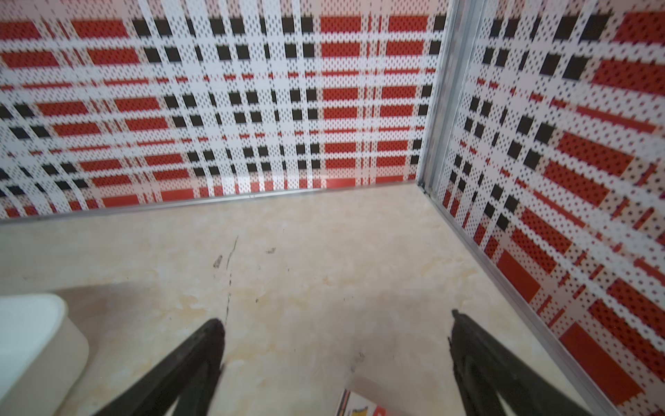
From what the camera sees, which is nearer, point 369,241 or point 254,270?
point 254,270

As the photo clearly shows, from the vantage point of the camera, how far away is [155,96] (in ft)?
1.337

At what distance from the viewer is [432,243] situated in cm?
37.3

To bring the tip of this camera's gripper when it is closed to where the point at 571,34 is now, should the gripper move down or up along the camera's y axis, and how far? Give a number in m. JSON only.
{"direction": "up", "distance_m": 0.224}

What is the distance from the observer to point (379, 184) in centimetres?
53.1

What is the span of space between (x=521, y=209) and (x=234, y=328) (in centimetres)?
41.3

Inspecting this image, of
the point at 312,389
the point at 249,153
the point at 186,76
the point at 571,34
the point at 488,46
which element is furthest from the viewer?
the point at 249,153

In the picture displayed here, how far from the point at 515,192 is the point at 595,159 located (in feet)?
0.342

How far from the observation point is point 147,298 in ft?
0.985

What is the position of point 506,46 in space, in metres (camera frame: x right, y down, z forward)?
(0.246, -0.210, 0.334)

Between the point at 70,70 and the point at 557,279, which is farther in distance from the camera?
the point at 70,70

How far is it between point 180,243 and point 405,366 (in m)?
0.367

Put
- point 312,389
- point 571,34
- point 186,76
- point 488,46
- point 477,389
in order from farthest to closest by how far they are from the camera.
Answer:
1. point 186,76
2. point 488,46
3. point 571,34
4. point 312,389
5. point 477,389

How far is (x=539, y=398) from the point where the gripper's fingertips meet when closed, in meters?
0.064

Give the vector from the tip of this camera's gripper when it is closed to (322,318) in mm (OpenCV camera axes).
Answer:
(-14, 78, 184)

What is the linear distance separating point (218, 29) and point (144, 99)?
17.7cm

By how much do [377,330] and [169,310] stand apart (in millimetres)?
253

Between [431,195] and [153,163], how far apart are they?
23.69 inches

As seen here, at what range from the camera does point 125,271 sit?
335 mm

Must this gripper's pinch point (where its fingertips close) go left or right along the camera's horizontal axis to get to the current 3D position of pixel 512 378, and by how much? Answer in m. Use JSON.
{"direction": "right", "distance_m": 0.050}

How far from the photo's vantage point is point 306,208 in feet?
1.472

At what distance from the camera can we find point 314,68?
0.416 meters

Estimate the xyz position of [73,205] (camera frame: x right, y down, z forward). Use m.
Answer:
(-0.544, 0.005, 0.483)

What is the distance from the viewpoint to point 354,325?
271 mm

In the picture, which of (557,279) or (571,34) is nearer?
(571,34)

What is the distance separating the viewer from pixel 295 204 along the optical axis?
45.9 cm

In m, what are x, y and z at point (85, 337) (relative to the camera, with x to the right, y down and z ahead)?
(-0.281, 0.141, 0.261)
